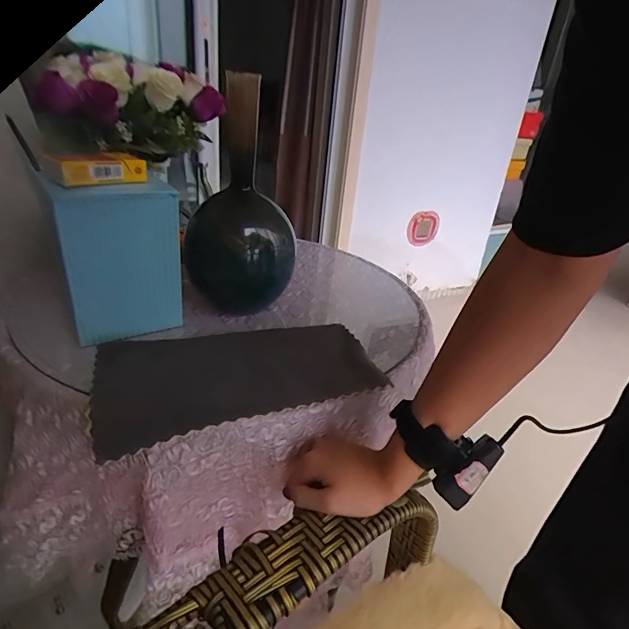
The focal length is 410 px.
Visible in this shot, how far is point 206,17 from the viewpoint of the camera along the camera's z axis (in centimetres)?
113.2

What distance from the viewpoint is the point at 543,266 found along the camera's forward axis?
0.28 m

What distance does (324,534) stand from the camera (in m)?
0.35

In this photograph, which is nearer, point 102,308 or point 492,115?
point 102,308

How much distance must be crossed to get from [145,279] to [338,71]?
1317 millimetres

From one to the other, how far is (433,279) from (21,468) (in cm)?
198.7

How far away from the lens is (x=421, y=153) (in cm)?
179.2

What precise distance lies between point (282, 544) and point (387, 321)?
346mm

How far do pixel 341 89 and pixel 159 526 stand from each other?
4.996ft

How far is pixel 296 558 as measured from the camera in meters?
0.33

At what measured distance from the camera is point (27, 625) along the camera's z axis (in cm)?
62.9

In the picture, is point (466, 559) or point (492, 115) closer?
point (466, 559)

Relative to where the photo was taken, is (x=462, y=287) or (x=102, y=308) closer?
(x=102, y=308)

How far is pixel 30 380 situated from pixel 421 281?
1.91 meters

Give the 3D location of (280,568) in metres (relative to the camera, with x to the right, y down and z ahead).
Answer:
(-0.027, 0.200, 0.323)

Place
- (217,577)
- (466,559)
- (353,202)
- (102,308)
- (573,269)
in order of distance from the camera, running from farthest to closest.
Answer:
(353,202), (466,559), (102,308), (217,577), (573,269)

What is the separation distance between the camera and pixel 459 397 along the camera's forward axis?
0.33 meters

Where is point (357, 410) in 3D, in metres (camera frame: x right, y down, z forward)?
(0.046, 0.104, 0.448)

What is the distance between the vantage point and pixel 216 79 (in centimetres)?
128.8

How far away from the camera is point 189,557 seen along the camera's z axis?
1.430 ft

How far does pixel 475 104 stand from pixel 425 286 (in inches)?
33.62

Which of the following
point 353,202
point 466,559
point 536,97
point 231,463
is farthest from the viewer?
point 536,97

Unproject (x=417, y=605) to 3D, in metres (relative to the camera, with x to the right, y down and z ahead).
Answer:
(0.116, 0.329, 0.464)
